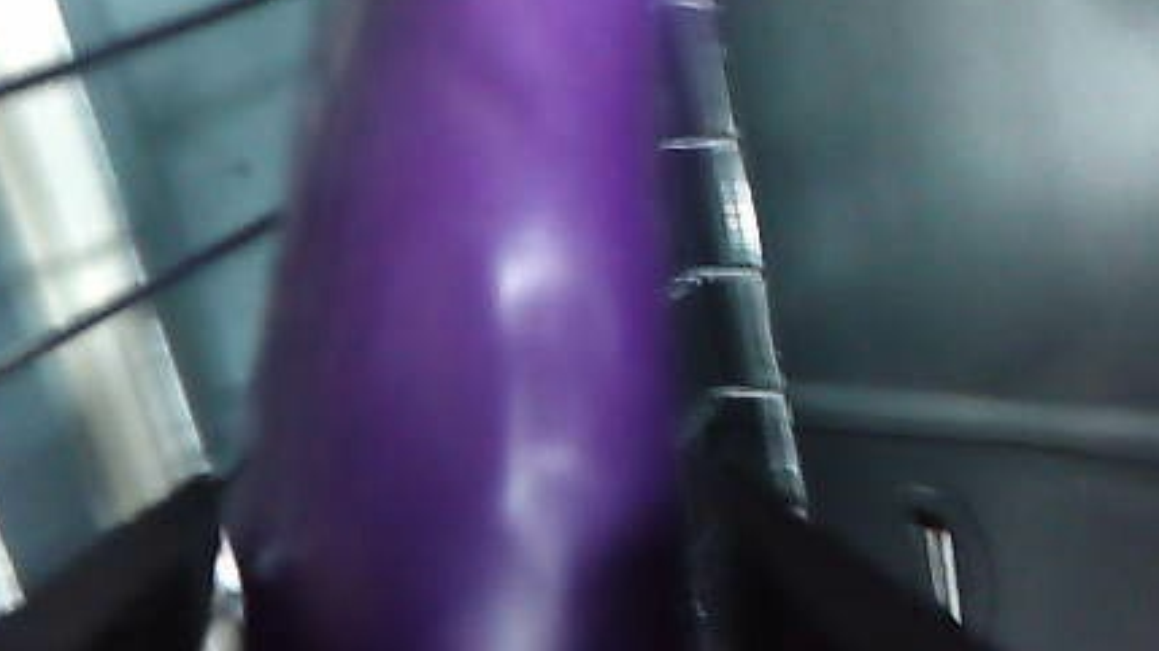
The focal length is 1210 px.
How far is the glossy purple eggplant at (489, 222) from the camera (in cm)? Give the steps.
True span ≈ 3.1 cm
Edge pixels: (292, 224), (662, 221)
Span in pixels = sqrt((662 - 292)^2 + (224 - 221)^2) = 370 px
Depth = focal length * true span / span in pixels = 1210 * 3.1 / 370 = 10.1 cm
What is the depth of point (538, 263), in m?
0.09
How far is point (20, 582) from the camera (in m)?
0.19
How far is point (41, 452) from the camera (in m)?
0.20
